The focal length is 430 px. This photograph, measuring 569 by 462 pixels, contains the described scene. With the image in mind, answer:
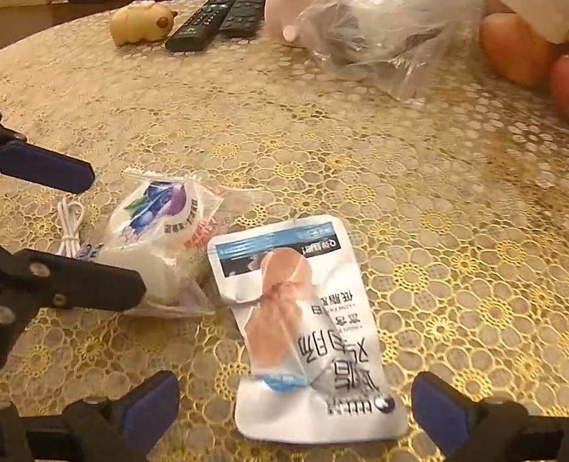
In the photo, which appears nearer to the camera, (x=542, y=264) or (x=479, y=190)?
(x=542, y=264)

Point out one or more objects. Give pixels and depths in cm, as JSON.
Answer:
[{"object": "pouch", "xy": [302, 327], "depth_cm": 18.4}]

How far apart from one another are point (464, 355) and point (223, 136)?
8.66 inches

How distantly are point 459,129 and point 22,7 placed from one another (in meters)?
3.574

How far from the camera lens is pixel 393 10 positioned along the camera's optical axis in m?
0.319

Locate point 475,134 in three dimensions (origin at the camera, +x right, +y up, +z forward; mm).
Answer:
(145, 77, 309)

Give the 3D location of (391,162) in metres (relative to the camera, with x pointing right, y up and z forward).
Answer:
(0.071, 0.047, 0.285)

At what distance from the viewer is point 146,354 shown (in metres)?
0.196

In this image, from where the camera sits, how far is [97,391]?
0.599 ft

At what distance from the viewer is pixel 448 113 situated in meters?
0.329

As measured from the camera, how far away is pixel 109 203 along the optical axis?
0.270 m

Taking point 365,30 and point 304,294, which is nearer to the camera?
point 304,294

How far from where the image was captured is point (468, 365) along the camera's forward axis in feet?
0.607

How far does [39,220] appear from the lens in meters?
0.264

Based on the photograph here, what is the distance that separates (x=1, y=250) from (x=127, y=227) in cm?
7.7

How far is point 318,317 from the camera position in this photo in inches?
7.33

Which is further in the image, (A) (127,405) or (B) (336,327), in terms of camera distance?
(B) (336,327)

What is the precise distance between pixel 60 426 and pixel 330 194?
0.699 ft
